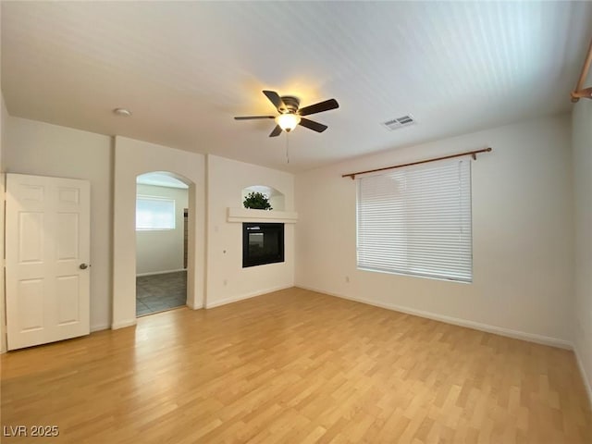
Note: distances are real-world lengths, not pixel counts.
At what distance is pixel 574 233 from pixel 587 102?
4.85 ft

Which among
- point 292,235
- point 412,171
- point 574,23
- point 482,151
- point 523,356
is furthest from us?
point 292,235

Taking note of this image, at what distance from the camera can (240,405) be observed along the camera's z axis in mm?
1969

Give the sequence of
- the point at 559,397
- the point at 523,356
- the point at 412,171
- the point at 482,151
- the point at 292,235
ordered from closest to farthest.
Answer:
the point at 559,397 < the point at 523,356 < the point at 482,151 < the point at 412,171 < the point at 292,235

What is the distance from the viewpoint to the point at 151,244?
717 centimetres

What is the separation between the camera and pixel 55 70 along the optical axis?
2066 mm

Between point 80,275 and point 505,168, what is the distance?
18.6 ft

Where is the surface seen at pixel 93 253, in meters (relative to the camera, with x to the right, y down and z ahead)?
(-2.78, 0.44, 3.43)

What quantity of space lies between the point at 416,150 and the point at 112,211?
4.69m

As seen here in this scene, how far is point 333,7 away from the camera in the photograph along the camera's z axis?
149 cm

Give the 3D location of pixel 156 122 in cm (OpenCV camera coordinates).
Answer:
(-172, -123, 307)

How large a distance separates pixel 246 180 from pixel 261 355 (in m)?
3.30

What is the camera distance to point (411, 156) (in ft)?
13.3

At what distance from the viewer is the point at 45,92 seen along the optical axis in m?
2.41

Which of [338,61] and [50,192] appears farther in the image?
[50,192]

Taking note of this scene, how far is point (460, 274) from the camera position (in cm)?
360

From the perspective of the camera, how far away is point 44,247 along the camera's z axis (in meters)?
2.99

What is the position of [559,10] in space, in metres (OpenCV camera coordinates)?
(1.60, -1.29, 1.51)

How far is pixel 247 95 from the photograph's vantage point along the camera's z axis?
2443mm

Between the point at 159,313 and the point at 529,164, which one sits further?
the point at 159,313

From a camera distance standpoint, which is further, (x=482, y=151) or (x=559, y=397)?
(x=482, y=151)

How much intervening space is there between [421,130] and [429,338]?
2.73 m

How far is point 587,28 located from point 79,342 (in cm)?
555
